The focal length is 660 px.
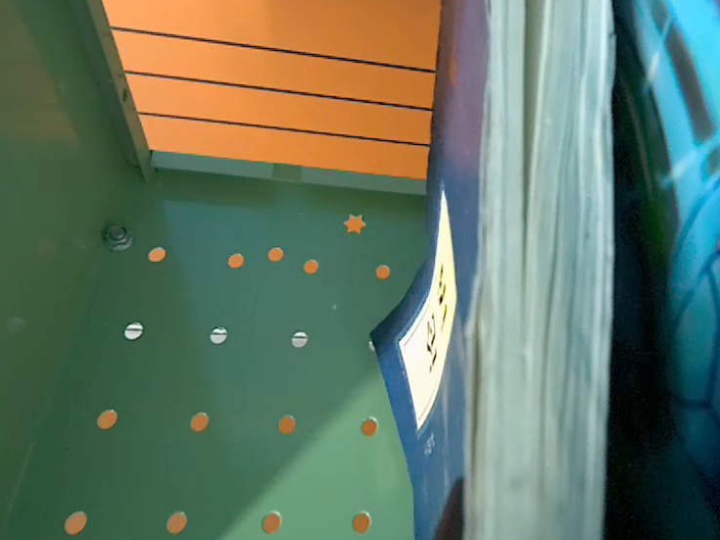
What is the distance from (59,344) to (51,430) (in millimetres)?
26

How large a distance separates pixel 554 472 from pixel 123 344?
230 millimetres

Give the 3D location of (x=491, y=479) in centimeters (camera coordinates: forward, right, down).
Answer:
(7.5, 1.5, 2.1)

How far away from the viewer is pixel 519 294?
0.079 meters

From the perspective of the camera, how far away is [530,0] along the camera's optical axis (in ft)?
0.291

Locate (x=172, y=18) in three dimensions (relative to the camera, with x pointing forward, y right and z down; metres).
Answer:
(0.414, -0.108, -0.144)

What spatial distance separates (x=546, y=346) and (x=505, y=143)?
24mm

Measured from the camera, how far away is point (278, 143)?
506 mm

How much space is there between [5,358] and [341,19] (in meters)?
0.245

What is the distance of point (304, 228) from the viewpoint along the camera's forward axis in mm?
304

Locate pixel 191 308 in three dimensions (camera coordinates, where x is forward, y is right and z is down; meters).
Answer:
(0.287, -0.061, 0.011)

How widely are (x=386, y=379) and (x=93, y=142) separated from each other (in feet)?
0.448

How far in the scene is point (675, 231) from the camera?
7.9 centimetres

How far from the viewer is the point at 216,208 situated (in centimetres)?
30.5

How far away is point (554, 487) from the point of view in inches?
2.92

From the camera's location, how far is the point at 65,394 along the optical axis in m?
0.272

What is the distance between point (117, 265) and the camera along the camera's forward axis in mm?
293
